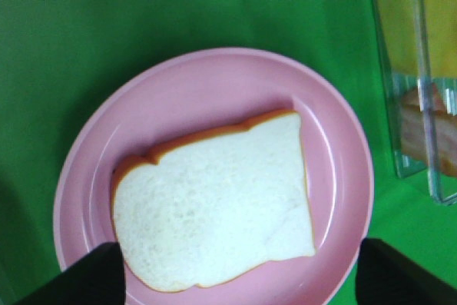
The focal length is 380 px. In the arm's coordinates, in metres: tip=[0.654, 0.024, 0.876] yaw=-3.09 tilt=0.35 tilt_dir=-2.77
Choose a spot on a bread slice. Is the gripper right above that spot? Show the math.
Bread slice: pixel (213, 207)
Where the gripper would land: (171, 171)
Gap right in the image ≈ 0.026 m
Gap up in the image ≈ -0.024 m
Image right, in the arm's axes = (cos(yaw), sin(yaw)) = (cos(-3.09), sin(-3.09)) = (-0.999, -0.052)
Image up, in the arm's axes = (-sin(yaw), cos(yaw)) = (0.052, -0.999)
Move = gap right · image right + gap up · image up = 0.026 · (-0.999, -0.052) + (-0.024) · (0.052, -0.999) = (-0.027, 0.023) m
Target = tip + move = (0.654, 0.024) + (-0.027, 0.023) = (0.627, 0.047) m
Distance to move = √((-0.027)² + 0.023²) = 0.035 m
Lined up (within 0.02 m)? 0.035 ≥ 0.02, so no
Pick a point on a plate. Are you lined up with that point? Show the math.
Plate: pixel (225, 84)
Where the gripper would land: (171, 171)
Gap right in the image ≈ 0.037 m
Gap up in the image ≈ 0.052 m
Image right, in the arm's axes = (cos(yaw), sin(yaw)) = (cos(-3.09), sin(-3.09)) = (-0.999, -0.052)
Image up, in the arm's axes = (-sin(yaw), cos(yaw)) = (0.052, -0.999)
Move = gap right · image right + gap up · image up = 0.037 · (-0.999, -0.052) + 0.052 · (0.052, -0.999) = (-0.034, -0.054) m
Target = tip + move = (0.654, 0.024) + (-0.034, -0.054) = (0.620, -0.030) m
Distance to move = √((-0.034)² + (-0.054)²) = 0.064 m
Lined up (within 0.02 m)? 0.064 ≥ 0.02, so no
